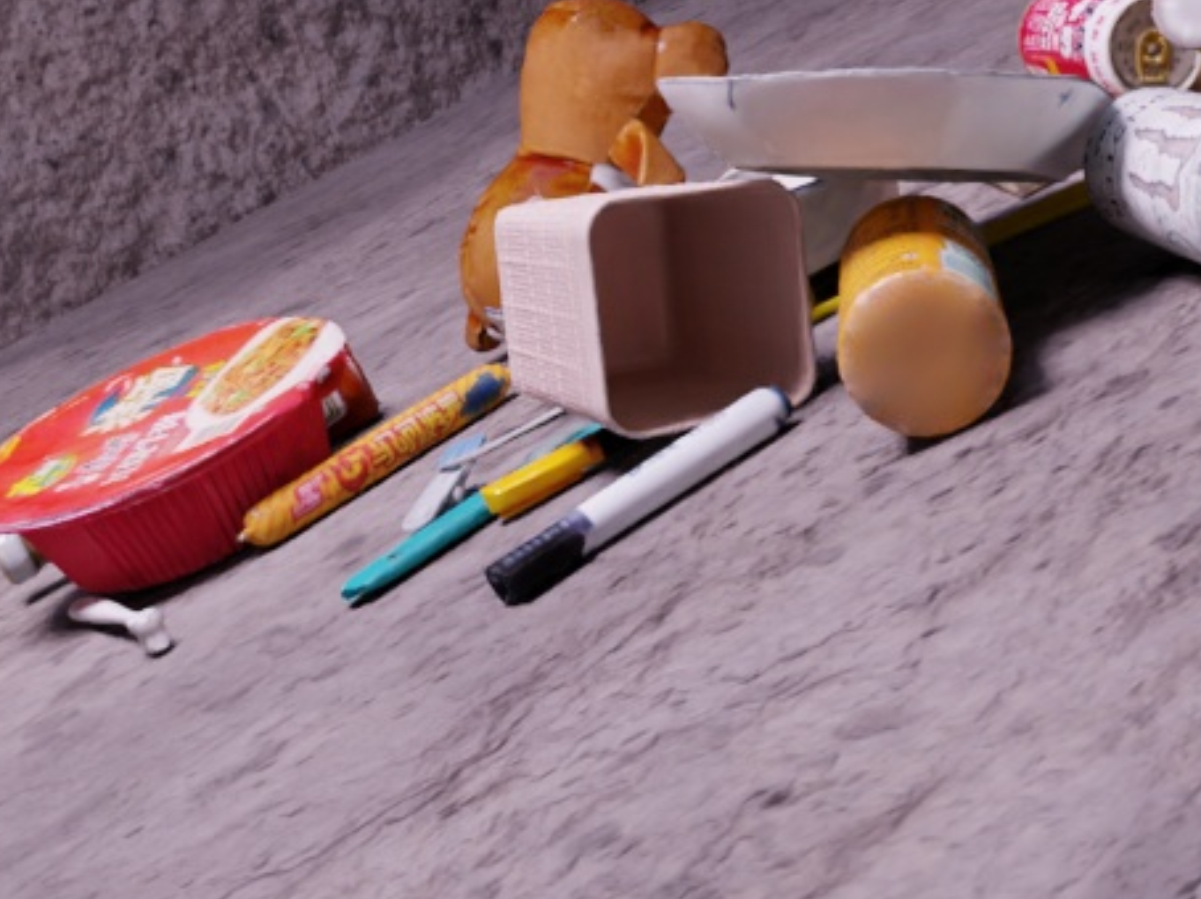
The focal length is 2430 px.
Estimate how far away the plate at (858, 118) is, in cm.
95.0
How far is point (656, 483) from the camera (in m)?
0.868
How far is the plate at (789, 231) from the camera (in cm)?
112.7
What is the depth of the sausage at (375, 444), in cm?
115.5
